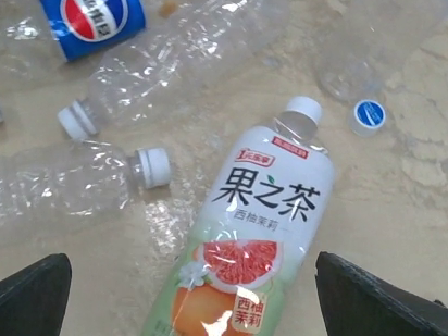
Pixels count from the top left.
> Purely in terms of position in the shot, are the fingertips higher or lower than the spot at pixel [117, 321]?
Higher.
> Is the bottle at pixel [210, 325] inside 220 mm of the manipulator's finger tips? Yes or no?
Yes.
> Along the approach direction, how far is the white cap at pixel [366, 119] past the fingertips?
Roughly 224 mm.
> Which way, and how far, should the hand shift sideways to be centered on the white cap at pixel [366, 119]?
Right: 153 mm.
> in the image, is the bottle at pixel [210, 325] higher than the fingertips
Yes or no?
No.
